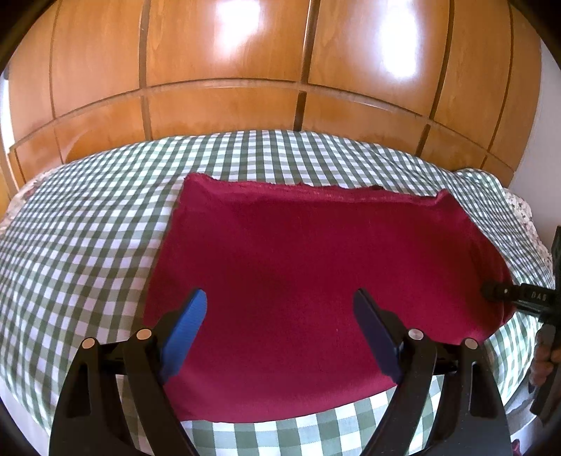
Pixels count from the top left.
Q1. In terms of distance from the camera, does point (457, 159) exceed the point @ (224, 63)? Answer yes or no.
A1. yes

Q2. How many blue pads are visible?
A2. There are two blue pads.

Q3. How far does the green checked bed @ (105, 217) lie from the point of view of this shot? Use a full sentence.
A3. The green checked bed @ (105, 217) sits 23.0 cm from the camera.

Q4. the depth at the red cloth @ (298, 252)? Use a full sentence.
A4. Seen from the camera, the red cloth @ (298, 252) lies at a depth of 20.0 cm.

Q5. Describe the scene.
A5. A dark red cloth lies spread over a green-and-white checked cover, with a brown panelled surface behind it. Two black gripper arms with blue pads reach in from the bottom. At the right, another black gripper is at the cloth's edge, with part of a hand visible beside it.

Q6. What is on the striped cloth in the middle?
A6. The cloth in the middle is plain dark red, not striped, and nothing is on it.

Q7. please estimate depth for point (360, 151)
Use a full sentence.
A7. From the viewpoint of this photo, point (360, 151) is 45.2 cm away.

